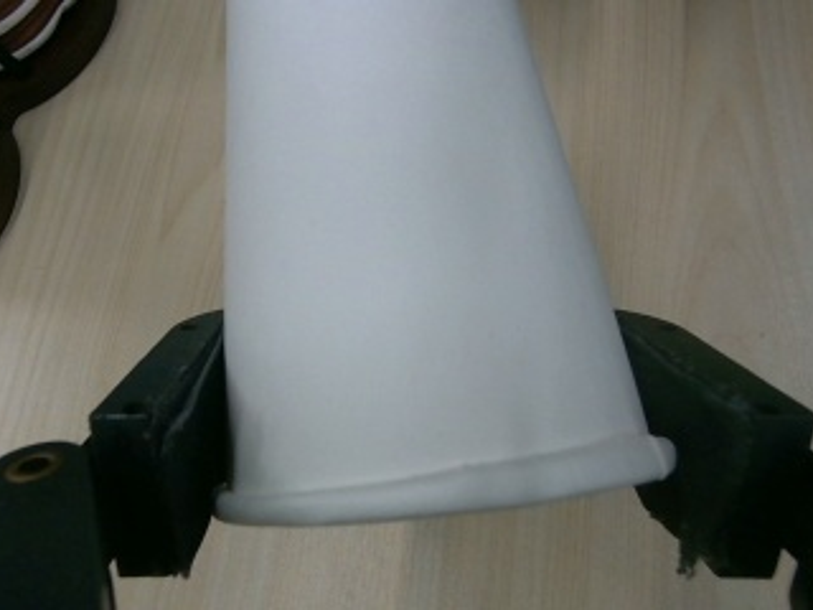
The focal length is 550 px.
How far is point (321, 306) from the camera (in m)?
0.07
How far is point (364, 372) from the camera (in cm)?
6.8
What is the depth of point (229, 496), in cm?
7.3
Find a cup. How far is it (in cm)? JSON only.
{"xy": [410, 255], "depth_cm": 7.1}
